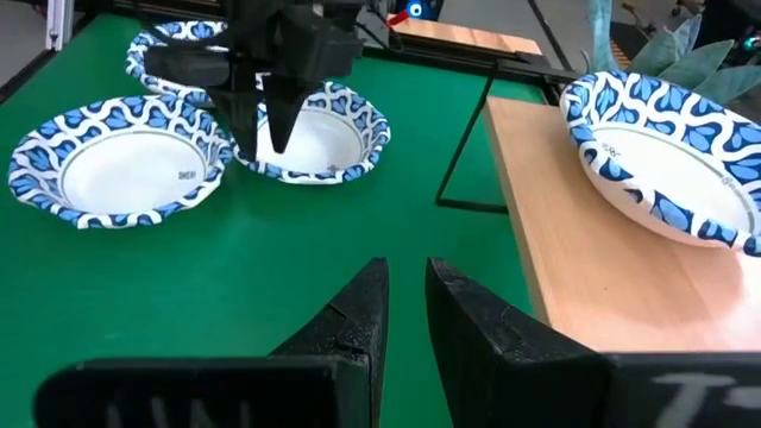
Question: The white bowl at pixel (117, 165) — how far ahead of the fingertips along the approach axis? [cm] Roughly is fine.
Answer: About 32 centimeters along the axis.

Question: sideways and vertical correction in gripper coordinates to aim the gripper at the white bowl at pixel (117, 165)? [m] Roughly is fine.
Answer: Go 0.30 meters left and 0.04 meters down.

